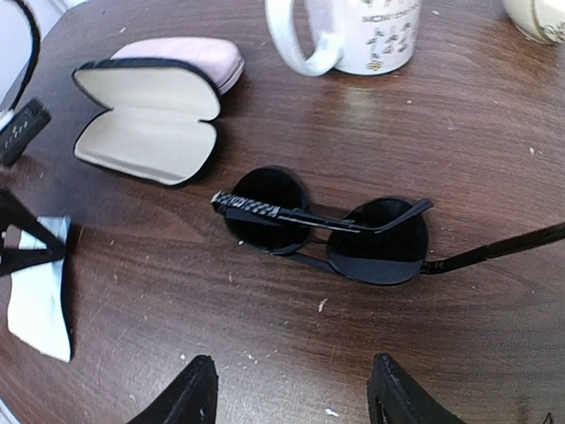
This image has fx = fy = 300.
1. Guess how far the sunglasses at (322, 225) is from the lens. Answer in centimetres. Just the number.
17.1
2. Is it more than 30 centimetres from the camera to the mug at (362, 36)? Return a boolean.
False
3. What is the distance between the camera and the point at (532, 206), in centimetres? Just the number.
16.3
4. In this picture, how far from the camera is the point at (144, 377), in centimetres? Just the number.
17.8
